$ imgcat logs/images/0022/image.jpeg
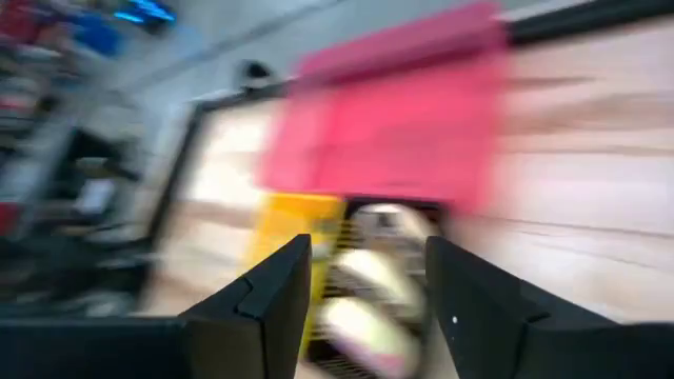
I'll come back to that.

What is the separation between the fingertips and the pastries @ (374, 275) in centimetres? 16.6
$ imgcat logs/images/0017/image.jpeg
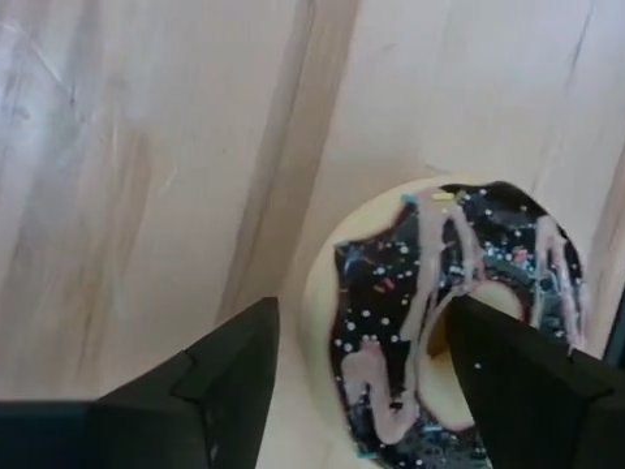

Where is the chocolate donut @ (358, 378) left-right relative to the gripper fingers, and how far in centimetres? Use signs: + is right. -0.4
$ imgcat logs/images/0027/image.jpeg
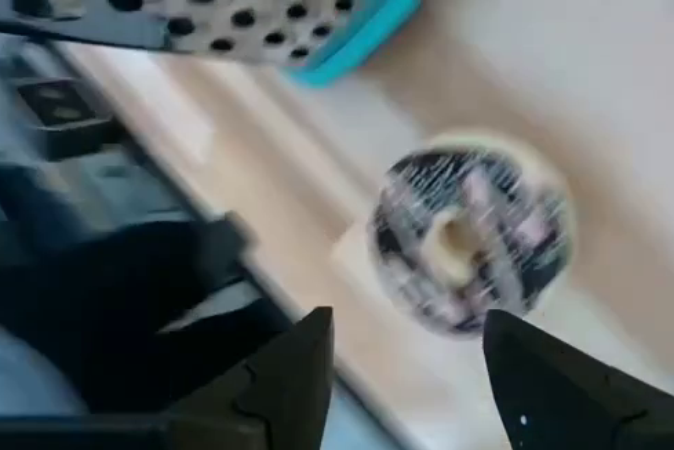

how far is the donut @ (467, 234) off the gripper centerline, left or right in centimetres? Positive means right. 2.7
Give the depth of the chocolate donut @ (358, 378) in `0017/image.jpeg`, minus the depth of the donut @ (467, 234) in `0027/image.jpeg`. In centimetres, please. -7.7
